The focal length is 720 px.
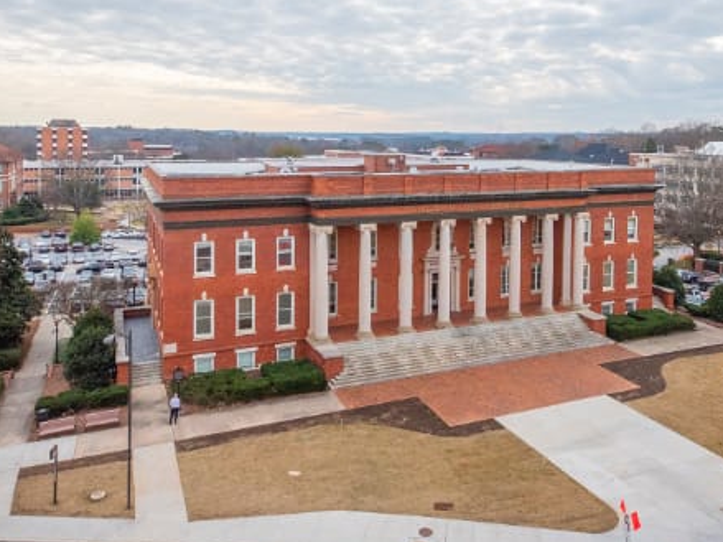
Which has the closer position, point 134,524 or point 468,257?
point 134,524

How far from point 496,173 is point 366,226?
8326mm

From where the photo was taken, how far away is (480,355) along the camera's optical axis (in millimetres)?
37613

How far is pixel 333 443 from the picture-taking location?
27701mm

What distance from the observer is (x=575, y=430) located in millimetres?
28778

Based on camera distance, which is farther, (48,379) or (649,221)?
(649,221)

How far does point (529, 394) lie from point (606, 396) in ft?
11.5

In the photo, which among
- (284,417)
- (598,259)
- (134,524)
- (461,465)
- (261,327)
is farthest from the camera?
(598,259)

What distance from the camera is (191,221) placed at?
3401 centimetres

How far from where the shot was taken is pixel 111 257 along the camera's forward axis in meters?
78.9

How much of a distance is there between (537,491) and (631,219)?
27.7 meters

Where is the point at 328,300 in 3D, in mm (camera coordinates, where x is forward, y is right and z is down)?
(37485, -1709, 1542)

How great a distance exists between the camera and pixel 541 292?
1748 inches

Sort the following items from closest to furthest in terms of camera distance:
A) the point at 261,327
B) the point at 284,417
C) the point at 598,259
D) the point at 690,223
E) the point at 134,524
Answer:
the point at 134,524 → the point at 284,417 → the point at 261,327 → the point at 598,259 → the point at 690,223

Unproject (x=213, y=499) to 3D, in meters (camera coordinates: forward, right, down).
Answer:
(23.09, -4.73, 7.31)

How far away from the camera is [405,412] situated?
30.8 metres

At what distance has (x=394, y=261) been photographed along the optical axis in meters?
39.9

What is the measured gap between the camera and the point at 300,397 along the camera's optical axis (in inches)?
1288

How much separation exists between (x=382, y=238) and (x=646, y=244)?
19163 millimetres

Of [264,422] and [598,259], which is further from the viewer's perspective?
[598,259]

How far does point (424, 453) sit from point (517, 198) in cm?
1847

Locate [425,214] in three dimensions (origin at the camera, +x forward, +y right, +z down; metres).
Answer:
(37.65, 3.39, -2.95)

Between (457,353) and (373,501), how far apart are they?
50.3ft
